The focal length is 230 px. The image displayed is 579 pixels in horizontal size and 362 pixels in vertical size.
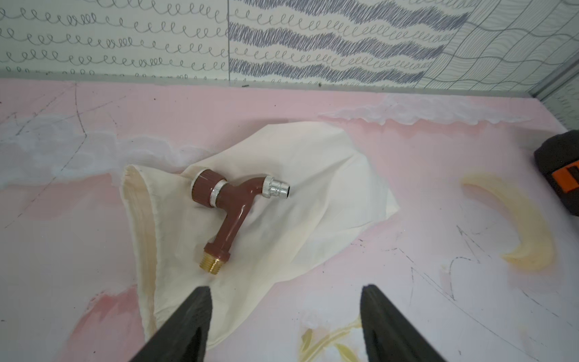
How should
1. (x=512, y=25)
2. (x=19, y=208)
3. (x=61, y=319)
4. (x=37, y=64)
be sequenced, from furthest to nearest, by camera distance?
(x=512, y=25), (x=37, y=64), (x=19, y=208), (x=61, y=319)

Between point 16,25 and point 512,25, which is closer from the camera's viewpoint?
point 16,25

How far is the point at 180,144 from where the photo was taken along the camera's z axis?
31.4 cm

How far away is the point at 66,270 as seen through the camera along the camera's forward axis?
0.223 m

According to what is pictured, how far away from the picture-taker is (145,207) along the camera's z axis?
0.226 m

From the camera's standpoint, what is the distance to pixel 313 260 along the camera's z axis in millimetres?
275

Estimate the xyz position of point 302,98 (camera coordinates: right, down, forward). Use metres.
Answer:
(0.023, -0.139, 0.404)

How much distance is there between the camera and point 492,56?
48.6 centimetres

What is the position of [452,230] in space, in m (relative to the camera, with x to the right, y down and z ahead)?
(0.234, 0.066, 0.335)

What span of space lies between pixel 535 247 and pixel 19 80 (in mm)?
782

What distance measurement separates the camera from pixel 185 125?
32.9 centimetres

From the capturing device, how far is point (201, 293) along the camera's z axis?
0.293 ft

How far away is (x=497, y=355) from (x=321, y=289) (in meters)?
0.206

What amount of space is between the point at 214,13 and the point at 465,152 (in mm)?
477

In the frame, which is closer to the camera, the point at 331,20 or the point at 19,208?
the point at 19,208

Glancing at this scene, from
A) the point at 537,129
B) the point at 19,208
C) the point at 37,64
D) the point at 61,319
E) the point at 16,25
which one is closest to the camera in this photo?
the point at 61,319

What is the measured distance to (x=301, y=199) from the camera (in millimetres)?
263

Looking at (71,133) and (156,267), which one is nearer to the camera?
(156,267)

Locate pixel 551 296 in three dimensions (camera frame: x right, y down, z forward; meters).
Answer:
(0.347, 0.143, 0.316)

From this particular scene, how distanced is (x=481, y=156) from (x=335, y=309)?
1.279ft

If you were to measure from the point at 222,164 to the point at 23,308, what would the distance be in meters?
0.212

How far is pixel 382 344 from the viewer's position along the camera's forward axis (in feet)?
0.262

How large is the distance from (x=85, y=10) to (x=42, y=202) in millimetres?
236
